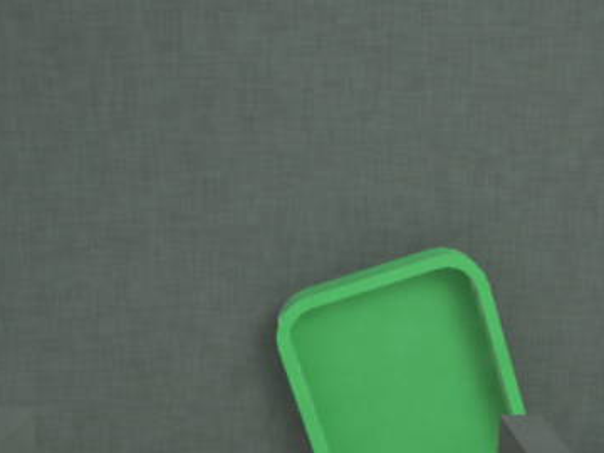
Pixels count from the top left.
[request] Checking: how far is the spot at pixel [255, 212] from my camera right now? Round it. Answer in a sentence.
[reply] The depth of the spot at pixel [255, 212] is 12 in.
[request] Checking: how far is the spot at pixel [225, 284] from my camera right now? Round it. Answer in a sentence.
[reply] The depth of the spot at pixel [225, 284] is 12 in.
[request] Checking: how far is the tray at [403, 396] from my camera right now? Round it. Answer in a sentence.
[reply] The depth of the tray at [403, 396] is 12 in.
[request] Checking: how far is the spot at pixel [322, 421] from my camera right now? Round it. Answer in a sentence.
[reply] The depth of the spot at pixel [322, 421] is 12 in.
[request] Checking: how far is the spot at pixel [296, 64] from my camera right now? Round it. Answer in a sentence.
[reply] The depth of the spot at pixel [296, 64] is 11 in.
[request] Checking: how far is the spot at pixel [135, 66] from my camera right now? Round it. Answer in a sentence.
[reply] The depth of the spot at pixel [135, 66] is 11 in.
